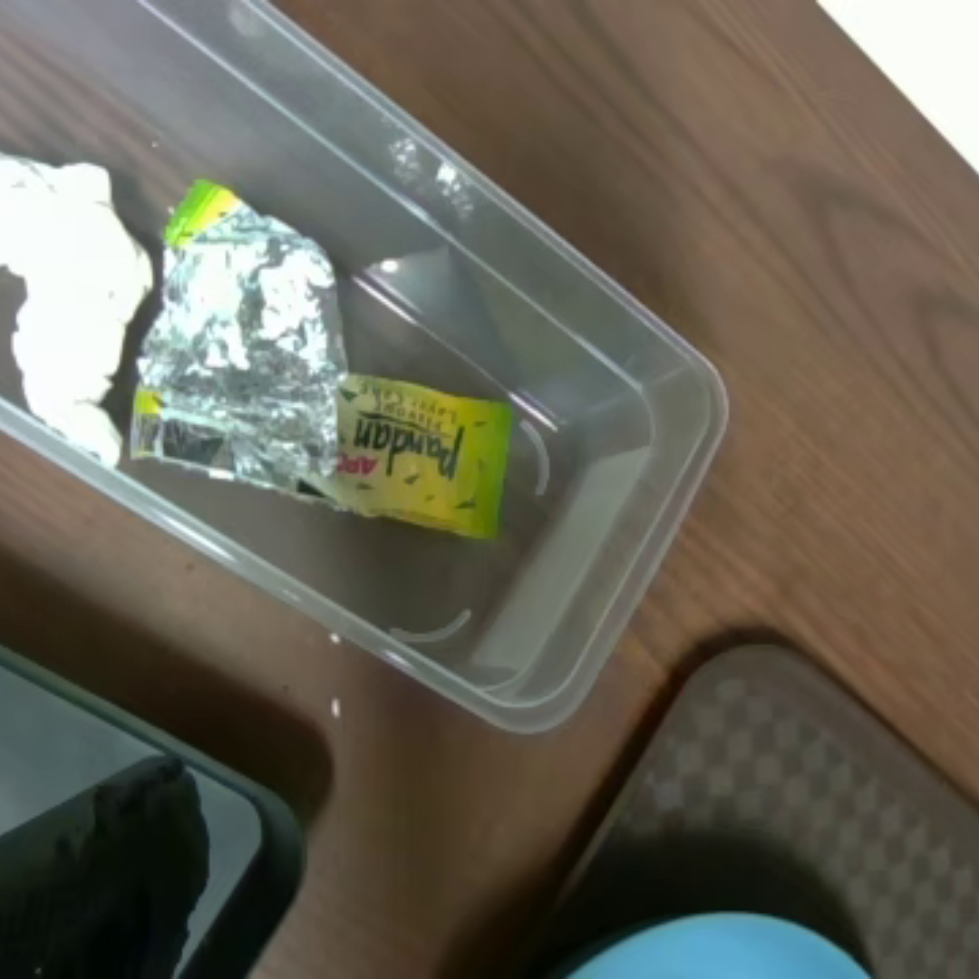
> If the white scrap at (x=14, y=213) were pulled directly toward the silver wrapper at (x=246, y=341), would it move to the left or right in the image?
right
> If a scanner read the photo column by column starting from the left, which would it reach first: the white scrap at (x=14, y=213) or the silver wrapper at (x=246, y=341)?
the white scrap
